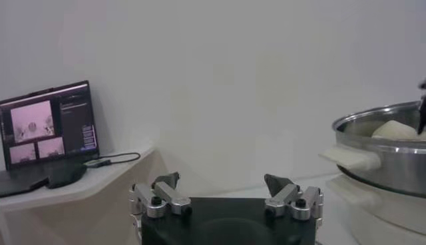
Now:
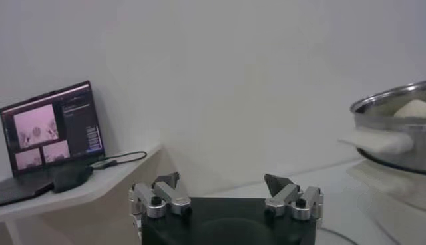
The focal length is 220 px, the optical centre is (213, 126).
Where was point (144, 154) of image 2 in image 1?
[137, 155]
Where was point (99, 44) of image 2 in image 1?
[101, 45]
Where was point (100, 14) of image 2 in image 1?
[104, 17]
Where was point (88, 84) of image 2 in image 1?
[87, 84]
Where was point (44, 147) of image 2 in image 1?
[39, 142]
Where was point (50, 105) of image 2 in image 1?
[48, 102]
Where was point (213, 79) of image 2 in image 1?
[209, 87]
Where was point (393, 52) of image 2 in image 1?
[379, 73]
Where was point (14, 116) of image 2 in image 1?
[12, 110]
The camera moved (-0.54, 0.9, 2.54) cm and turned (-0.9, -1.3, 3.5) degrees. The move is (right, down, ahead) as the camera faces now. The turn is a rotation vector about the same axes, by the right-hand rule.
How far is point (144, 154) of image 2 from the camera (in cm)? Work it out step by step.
In image 1: (137, 155)
Lens distortion: small
With the camera's turn undone = (137, 155) rotated by (0.9, 1.3, -3.5) degrees = (144, 156)
Parallax in y = 156 - 154 = 2 px, too small to triangulate
Depth ~ 56.4 cm
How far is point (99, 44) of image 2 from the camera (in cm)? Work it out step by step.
In image 1: (101, 45)
Lens distortion: small
With the camera's turn undone = (101, 45) rotated by (0.9, 1.3, -3.5) degrees = (102, 49)
Parallax in y = 49 - 44 = 5 px, too small to triangulate
Depth ~ 69.5 cm
